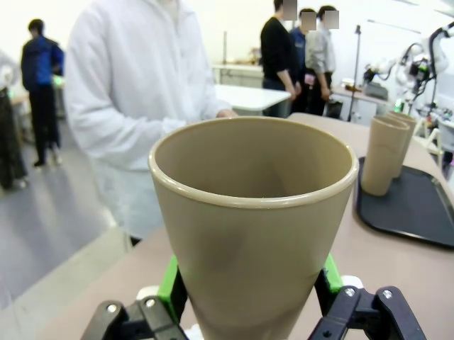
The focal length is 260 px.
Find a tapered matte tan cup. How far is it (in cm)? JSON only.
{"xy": [252, 189], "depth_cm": 13.6}
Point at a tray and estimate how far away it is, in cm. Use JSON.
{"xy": [415, 210], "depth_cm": 43.8}
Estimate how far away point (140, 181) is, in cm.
61.3
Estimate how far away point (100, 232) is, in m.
1.55
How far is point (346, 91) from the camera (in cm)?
194.1
